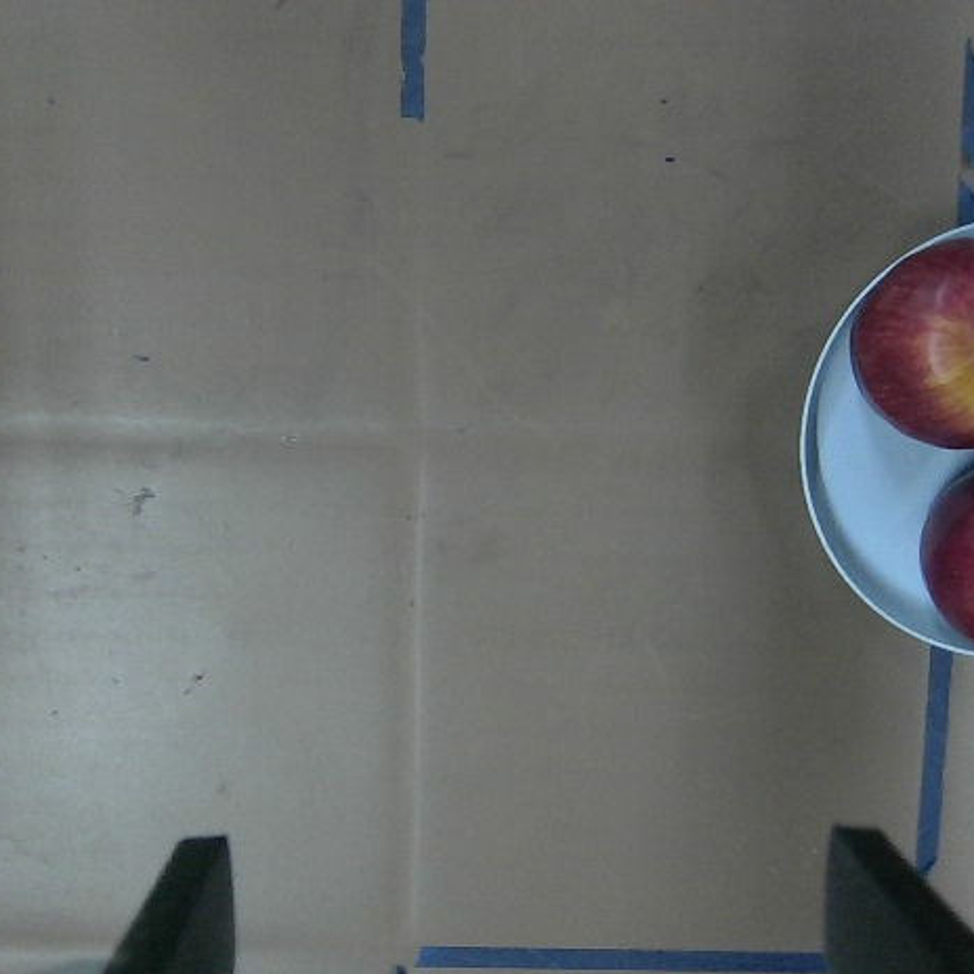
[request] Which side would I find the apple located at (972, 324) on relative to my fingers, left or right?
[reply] right
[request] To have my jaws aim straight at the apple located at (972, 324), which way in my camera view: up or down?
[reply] up
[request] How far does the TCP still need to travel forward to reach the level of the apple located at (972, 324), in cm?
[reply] 19.2 centimetres
